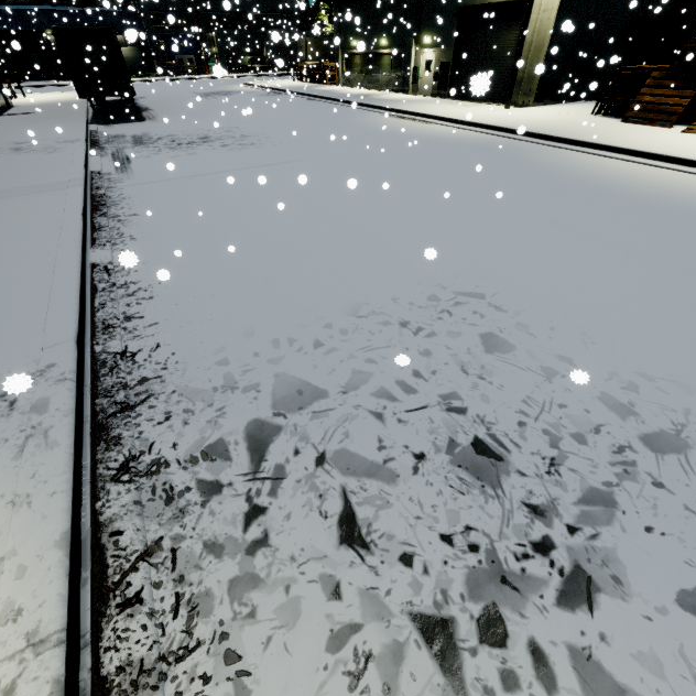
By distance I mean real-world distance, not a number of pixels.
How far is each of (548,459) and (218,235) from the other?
6848 millimetres

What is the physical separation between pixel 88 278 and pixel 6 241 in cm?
234

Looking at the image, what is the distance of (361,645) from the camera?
2.20m

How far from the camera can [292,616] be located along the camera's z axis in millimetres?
2317

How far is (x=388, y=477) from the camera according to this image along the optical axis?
10.0 ft

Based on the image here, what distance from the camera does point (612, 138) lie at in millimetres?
12619

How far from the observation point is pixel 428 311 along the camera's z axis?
4.98 meters

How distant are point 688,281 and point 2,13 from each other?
83664 millimetres

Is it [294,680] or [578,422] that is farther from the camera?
[578,422]

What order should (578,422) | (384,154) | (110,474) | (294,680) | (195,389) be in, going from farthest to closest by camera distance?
(384,154), (195,389), (578,422), (110,474), (294,680)

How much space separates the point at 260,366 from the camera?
13.6 ft

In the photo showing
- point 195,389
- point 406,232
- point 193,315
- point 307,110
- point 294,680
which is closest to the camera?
point 294,680

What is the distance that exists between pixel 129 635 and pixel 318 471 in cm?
159

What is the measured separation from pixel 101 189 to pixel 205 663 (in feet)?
36.7

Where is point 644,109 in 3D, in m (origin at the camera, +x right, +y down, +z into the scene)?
(12.33, -9.91, 14.66)

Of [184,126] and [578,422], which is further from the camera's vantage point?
[184,126]

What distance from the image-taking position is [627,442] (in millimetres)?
3284

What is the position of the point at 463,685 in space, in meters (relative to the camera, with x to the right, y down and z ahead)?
(0.67, 1.96, 2.05)

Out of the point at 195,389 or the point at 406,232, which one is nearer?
the point at 195,389

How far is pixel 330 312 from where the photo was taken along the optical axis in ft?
16.3

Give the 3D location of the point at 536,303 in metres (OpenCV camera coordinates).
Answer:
(2.71, -0.64, 5.06)

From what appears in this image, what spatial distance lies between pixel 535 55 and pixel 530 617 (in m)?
24.9

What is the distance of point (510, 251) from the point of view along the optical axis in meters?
6.38
